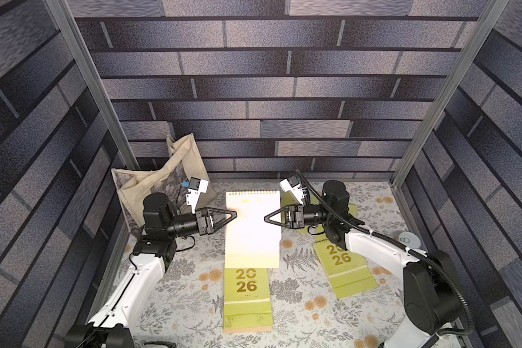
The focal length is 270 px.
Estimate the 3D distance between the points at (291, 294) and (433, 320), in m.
0.488
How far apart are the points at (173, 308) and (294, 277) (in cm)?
41.8
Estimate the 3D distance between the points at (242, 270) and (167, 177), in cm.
41.0
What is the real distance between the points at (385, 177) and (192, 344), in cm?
108.2
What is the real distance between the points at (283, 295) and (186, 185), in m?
0.494
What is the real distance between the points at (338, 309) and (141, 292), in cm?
63.3
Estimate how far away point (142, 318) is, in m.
0.854
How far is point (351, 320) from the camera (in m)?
0.849
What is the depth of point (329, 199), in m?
0.683
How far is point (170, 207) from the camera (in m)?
0.628
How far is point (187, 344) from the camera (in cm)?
80.8
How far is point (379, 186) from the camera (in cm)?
122.1
